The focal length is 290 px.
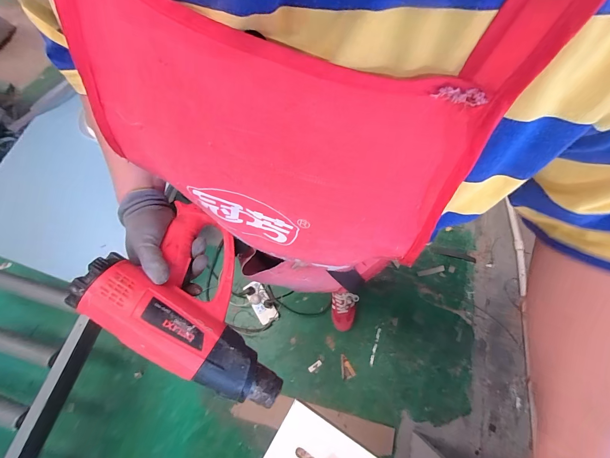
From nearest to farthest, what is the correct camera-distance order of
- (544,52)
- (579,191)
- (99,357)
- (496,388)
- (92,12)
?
1. (544,52)
2. (92,12)
3. (579,191)
4. (496,388)
5. (99,357)

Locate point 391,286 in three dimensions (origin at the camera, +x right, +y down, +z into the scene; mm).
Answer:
(360, 237, 1205)

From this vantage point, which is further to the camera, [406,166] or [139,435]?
[139,435]

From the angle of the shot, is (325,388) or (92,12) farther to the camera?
(325,388)

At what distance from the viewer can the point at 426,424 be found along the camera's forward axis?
1017 millimetres

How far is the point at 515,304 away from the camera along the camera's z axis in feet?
3.818

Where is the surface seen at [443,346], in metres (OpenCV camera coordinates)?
(0.530, 0.447, 1.107)

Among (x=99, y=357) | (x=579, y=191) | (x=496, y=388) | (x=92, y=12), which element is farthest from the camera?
(x=99, y=357)

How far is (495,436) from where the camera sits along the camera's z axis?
0.969 metres

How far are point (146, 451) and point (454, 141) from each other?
136.2 centimetres

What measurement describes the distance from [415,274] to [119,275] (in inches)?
44.68

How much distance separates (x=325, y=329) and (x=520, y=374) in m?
0.726

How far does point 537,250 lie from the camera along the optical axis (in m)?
0.268

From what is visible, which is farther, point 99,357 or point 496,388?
point 99,357

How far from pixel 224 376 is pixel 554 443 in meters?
0.286

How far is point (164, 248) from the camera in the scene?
35.4 cm

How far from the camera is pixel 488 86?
0.124 metres

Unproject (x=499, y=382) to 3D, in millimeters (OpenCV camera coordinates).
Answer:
(696, 550, 1038)

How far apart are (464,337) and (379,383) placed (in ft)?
1.236

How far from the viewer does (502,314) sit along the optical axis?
1.159 m

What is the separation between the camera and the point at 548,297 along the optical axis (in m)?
0.248

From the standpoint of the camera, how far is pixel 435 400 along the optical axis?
41.23 inches

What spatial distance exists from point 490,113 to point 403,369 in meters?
1.169
